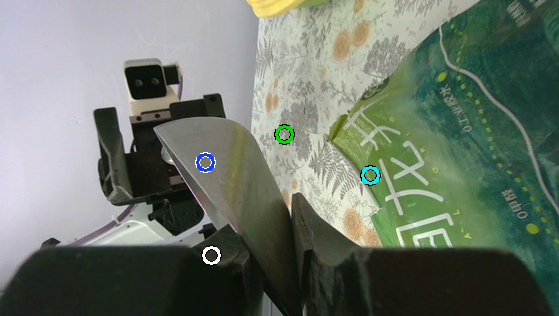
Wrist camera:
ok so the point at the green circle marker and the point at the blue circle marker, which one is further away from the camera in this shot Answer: The point at the green circle marker.
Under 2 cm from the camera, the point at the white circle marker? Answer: No.
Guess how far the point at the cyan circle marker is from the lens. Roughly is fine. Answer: 22 cm.
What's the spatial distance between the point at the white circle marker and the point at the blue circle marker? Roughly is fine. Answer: 8 cm.
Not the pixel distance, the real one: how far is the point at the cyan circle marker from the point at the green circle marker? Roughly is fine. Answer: 35 cm.
